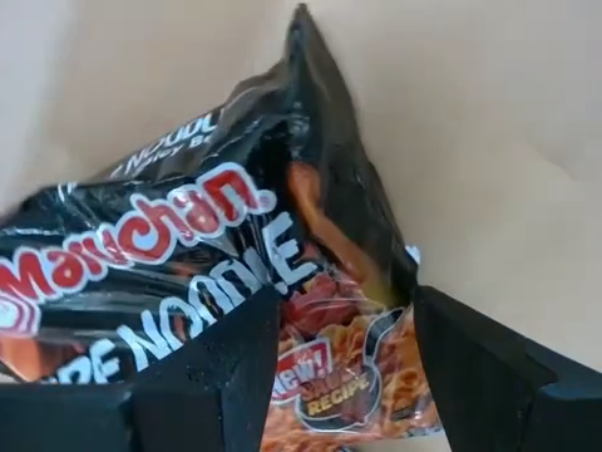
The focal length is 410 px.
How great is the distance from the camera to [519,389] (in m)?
0.060

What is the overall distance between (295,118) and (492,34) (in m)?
0.056

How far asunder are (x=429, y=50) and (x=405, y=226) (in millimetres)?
49

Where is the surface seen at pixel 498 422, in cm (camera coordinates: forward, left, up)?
(6.6, -3.3, -3.3)

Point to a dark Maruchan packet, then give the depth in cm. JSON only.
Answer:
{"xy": [166, 283], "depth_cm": 10.1}

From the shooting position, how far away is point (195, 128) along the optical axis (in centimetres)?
10.3

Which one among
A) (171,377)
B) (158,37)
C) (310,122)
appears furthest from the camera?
(158,37)

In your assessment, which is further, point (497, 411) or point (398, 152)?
point (398, 152)

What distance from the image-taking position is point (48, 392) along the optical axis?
3.6 centimetres

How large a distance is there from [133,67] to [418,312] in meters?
0.102

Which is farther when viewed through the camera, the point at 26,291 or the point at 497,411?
the point at 26,291

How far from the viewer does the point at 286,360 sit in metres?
0.104

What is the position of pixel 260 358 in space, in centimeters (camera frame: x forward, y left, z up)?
(8.0, 0.8, -2.6)

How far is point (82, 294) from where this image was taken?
0.336 ft

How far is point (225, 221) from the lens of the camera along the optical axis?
0.313 ft

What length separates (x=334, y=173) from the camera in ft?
0.307

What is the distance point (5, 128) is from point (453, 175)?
0.136m

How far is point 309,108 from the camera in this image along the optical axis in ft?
0.295
